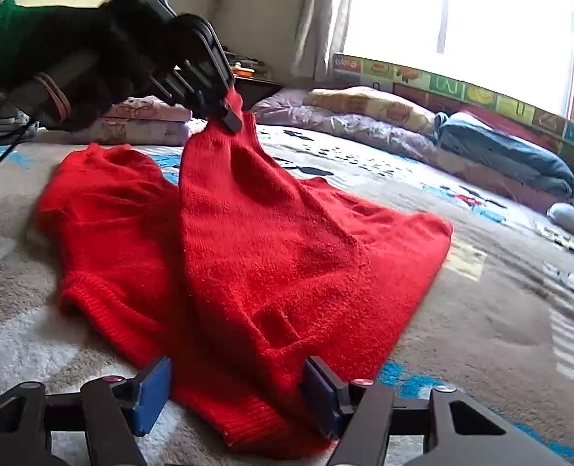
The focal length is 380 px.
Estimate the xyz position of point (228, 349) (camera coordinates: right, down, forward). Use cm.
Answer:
(-2.5, 5.1, 15.9)

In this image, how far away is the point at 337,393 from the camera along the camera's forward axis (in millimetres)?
98

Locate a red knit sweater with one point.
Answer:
(270, 258)

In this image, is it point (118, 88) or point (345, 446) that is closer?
point (345, 446)

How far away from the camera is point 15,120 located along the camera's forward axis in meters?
0.515

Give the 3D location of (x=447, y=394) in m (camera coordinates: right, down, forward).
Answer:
(0.041, 0.039, 0.082)

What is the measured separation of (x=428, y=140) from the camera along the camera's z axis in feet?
4.242

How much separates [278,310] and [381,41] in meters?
1.997

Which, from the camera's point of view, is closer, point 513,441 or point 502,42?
point 513,441

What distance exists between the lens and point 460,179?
114.9 cm

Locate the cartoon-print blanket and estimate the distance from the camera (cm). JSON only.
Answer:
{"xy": [494, 299], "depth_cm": 29.0}

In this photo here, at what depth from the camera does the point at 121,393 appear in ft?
0.287

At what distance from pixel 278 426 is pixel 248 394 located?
19 millimetres

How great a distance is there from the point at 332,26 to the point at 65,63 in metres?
1.847

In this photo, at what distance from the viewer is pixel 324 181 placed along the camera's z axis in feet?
1.681

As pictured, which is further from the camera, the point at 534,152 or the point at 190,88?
the point at 534,152

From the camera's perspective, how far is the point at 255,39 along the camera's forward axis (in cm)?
209.8

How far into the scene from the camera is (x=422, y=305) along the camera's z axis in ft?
0.832

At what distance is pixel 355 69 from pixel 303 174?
58.15 inches
